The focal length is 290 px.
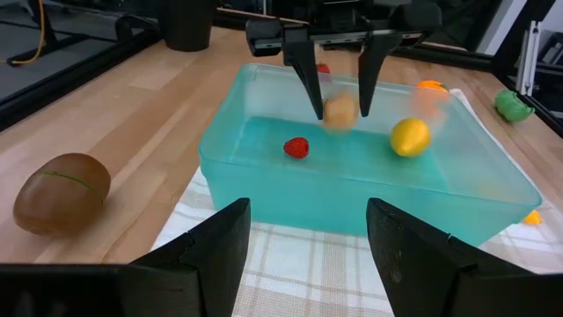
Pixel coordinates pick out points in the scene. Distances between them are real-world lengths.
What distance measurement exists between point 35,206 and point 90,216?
33mm

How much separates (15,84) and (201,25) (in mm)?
2043

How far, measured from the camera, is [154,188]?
262mm

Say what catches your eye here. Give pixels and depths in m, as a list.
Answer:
- yellow lemon (411, 136): 0.314 m
- red strawberry (297, 147): 0.304 m

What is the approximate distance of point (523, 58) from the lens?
0.573 meters

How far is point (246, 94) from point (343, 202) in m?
0.194

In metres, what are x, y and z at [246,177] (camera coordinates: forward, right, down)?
(0.204, -0.027, 0.011)

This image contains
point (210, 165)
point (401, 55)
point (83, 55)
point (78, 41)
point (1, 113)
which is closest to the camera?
point (210, 165)

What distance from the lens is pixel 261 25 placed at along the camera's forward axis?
0.876 feet

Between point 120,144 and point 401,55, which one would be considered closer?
point 120,144

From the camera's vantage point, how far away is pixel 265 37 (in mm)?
270

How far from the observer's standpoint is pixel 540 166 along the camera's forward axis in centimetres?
36.8

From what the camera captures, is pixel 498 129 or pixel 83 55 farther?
pixel 83 55

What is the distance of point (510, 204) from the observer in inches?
7.59

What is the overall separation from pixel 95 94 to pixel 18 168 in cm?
15.3

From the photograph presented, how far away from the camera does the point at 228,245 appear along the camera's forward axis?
78 millimetres

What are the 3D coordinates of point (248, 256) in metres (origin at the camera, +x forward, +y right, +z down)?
(0.218, -0.027, 0.073)

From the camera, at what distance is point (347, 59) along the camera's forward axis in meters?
0.606
